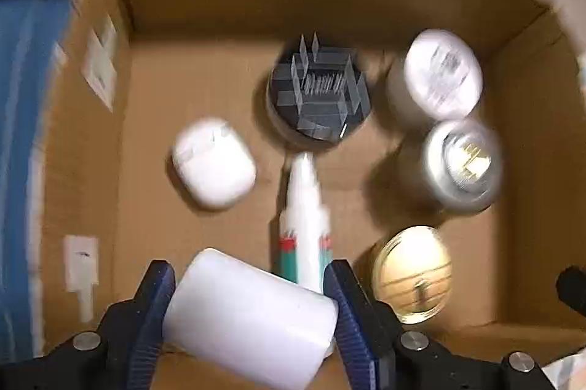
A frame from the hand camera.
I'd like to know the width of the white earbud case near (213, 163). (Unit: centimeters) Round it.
5 centimeters

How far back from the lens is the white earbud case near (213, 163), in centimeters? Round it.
25 centimeters

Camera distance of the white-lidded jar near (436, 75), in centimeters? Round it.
24 centimeters

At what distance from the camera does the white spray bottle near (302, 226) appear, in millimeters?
233 millimeters

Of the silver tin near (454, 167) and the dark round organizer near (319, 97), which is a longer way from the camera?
the dark round organizer

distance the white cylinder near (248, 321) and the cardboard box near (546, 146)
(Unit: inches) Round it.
10 inches

